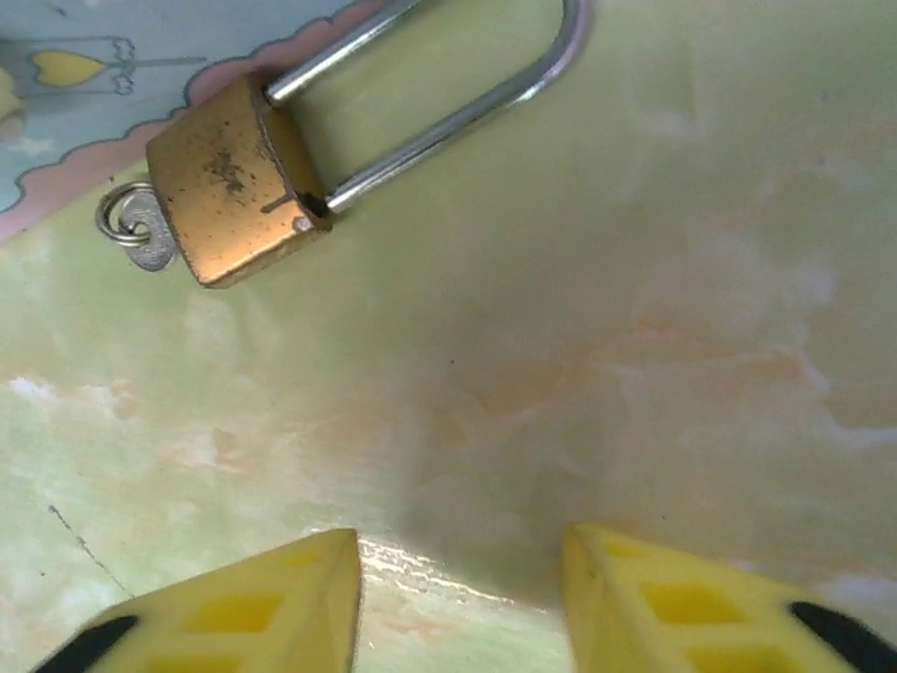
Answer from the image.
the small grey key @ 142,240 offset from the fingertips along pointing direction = 0.05 m.
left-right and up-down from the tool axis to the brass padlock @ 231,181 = Left 0.04 m, then up 0.06 m.
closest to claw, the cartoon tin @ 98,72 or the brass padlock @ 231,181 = The brass padlock.
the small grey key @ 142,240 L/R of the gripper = Left.
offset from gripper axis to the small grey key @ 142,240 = Left 0.07 m, then up 0.04 m.
